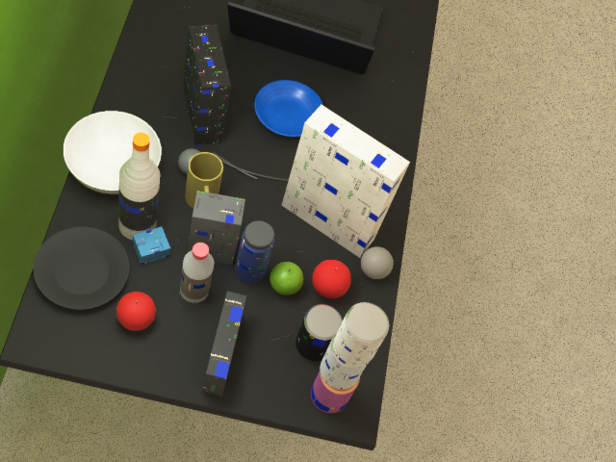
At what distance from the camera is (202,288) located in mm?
1874

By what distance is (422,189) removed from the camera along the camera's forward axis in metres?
3.128

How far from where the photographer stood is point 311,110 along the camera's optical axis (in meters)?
2.200

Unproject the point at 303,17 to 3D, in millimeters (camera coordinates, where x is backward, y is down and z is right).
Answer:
(-2332, -511, -10)

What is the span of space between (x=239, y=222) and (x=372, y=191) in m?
0.261

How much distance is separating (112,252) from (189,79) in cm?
42.1

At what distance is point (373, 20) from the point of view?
2368 mm

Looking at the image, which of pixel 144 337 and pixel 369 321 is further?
pixel 144 337

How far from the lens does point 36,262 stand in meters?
1.884

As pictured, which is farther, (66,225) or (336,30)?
(336,30)

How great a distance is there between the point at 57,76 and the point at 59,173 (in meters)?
0.372

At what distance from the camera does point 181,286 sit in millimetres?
1900

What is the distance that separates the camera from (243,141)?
2.137 metres

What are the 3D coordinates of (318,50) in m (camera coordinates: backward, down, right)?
(-2.206, -0.409, 0.023)

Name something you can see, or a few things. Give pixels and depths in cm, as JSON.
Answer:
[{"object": "can", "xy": [360, 334], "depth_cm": 158.0}, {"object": "ball", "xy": [376, 263], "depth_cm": 196.7}]

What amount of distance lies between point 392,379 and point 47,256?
1.209 m

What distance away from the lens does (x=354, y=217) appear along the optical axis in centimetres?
194.2

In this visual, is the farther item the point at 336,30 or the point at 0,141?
the point at 336,30
